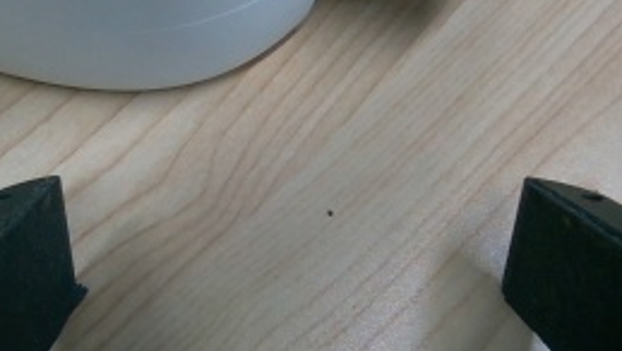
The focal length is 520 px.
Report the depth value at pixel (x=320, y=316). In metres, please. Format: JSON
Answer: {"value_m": 0.097}
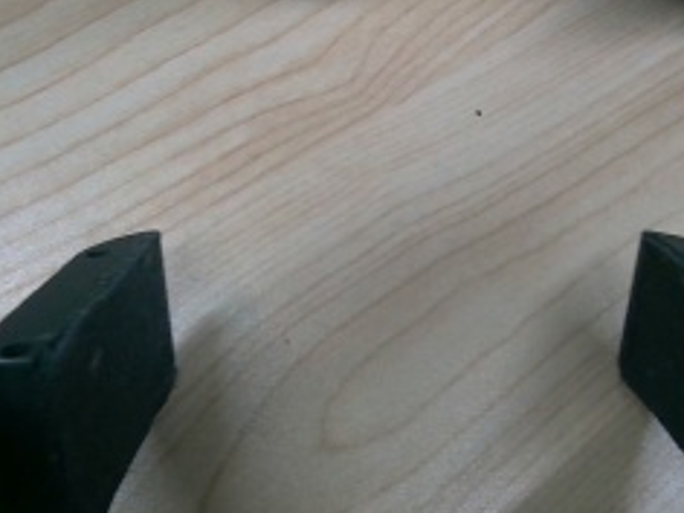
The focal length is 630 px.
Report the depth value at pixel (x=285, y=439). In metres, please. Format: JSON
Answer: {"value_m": 0.097}
